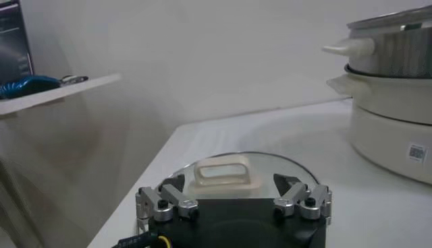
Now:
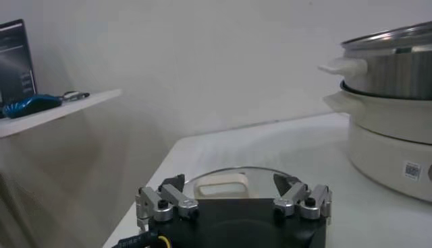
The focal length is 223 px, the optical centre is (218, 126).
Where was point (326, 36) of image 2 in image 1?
[330, 21]
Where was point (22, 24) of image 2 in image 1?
[18, 5]
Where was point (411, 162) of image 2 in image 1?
[416, 144]
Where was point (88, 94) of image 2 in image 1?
[86, 78]
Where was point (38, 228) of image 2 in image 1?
[38, 213]
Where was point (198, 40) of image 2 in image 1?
[199, 24]
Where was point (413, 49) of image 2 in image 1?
[423, 25]
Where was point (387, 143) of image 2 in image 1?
[391, 125]
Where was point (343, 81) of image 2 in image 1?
[348, 64]
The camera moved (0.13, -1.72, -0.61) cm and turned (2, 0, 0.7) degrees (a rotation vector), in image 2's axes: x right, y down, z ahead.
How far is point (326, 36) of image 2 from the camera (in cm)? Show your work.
Match in image 1: (330, 21)
Lens distortion: small
Corrected for the turn = (330, 21) rotated by (-2, 0, -0.7) degrees = (327, 29)
Shift in y = 29 − 36 = -7 px, too small to triangulate
Estimated depth ≈ 62.5 cm
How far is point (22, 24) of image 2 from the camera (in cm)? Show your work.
Match in image 1: (18, 5)
Lens distortion: small
Corrected for the turn = (18, 5) rotated by (-2, 0, -0.7) degrees = (20, 17)
Shift in y = 17 − 24 = -7 px, too small to triangulate
Estimated depth ≈ 66.3 cm
